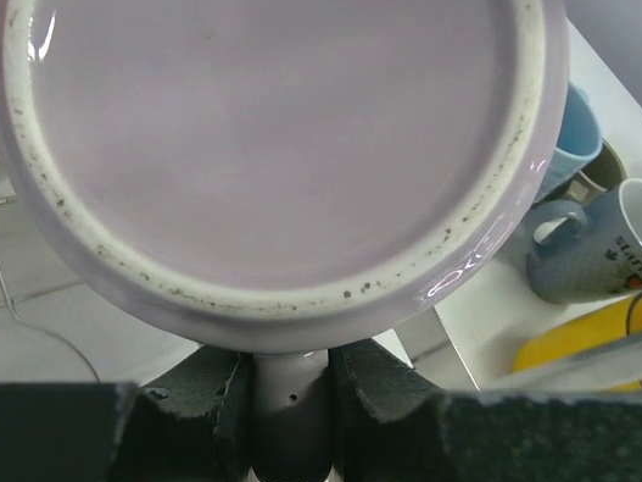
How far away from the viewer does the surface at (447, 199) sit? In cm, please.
Estimated at 8.2 centimetres.

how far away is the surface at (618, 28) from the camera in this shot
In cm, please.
Depth: 63.0 centimetres.

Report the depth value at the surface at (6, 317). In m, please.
Close to 0.198 metres.

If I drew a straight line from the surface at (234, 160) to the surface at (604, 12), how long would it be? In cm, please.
About 72.9 centimetres.

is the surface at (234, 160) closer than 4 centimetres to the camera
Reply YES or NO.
NO.

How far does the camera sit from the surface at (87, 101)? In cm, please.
About 8.4 centimetres.

